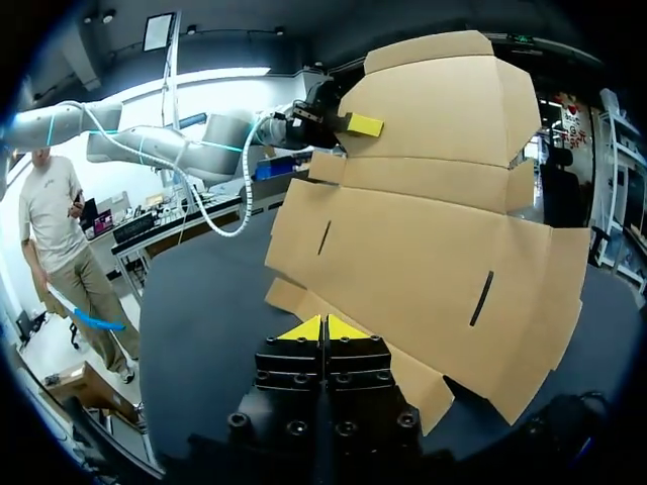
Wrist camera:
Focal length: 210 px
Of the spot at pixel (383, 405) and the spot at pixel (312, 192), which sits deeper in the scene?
spot at pixel (312, 192)
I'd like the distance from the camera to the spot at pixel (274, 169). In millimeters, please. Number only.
2122
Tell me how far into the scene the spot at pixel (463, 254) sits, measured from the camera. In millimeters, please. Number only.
137
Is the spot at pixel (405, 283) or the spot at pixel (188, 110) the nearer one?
spot at pixel (405, 283)
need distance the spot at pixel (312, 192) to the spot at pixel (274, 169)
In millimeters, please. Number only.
2031
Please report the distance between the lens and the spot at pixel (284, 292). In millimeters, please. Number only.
278
